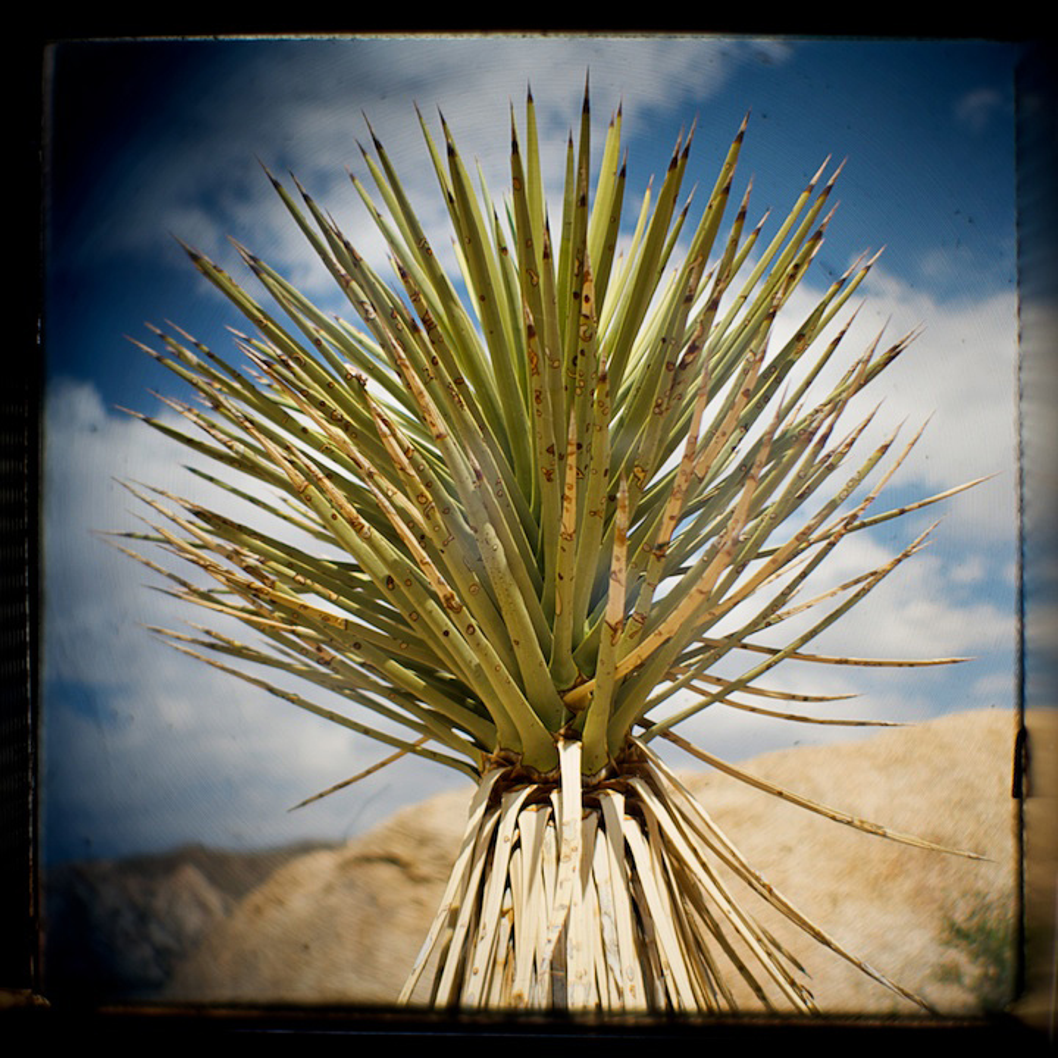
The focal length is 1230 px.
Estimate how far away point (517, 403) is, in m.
1.897
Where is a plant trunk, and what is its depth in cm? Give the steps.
Location: (598, 901)
Opposite edges: (448, 886), (828, 942)
Apparent size = √((828 − 448)² + (942 − 886)²) = 384 px
True size ≈ 50.0 cm
Distance = focal length × true size / apparent size = 1230 × 50.0 / 384 = 160.2 cm
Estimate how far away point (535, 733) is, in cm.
167.7
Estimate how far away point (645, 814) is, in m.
1.698
